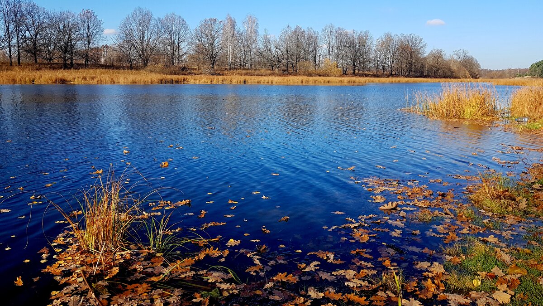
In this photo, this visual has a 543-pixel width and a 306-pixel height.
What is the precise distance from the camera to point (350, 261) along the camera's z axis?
5.11m

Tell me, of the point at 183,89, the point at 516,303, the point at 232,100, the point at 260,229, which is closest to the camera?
the point at 516,303

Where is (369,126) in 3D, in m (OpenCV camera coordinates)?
(5.47, -1.47, 18.39)

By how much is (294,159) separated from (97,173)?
6137 millimetres

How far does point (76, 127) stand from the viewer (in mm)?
16375

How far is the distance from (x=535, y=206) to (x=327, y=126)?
1226 centimetres

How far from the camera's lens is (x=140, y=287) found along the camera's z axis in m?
4.40

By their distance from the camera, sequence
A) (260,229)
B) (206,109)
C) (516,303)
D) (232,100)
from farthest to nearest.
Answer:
1. (232,100)
2. (206,109)
3. (260,229)
4. (516,303)

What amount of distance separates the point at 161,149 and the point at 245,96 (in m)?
23.0

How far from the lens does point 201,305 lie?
4078mm

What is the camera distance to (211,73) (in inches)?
2864

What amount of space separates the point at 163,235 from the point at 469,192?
279 inches

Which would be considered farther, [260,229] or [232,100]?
[232,100]

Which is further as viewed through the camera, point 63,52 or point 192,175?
point 63,52

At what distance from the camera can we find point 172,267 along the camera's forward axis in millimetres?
4898

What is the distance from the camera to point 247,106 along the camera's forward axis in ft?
88.6

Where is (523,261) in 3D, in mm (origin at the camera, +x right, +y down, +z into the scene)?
(3526, 1521, 4613)

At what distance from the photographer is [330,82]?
204 ft

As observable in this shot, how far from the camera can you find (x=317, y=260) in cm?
520

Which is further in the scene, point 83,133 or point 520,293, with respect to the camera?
point 83,133

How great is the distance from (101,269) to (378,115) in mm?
21324

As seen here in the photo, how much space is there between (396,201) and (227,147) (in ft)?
24.1

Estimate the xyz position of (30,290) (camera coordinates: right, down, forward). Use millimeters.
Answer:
(-3220, 1832, 4402)
